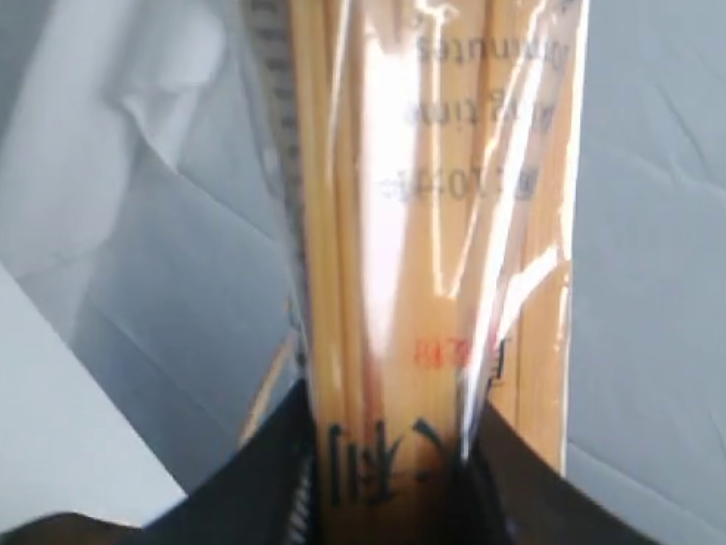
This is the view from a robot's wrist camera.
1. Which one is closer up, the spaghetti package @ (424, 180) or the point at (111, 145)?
the spaghetti package @ (424, 180)
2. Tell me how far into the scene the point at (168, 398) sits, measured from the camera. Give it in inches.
38 inches
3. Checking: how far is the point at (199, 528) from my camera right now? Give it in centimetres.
8 centimetres
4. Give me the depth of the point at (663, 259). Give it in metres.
0.58 metres
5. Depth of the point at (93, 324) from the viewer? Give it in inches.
41 inches
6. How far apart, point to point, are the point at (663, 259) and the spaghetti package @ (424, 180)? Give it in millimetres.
525 millimetres
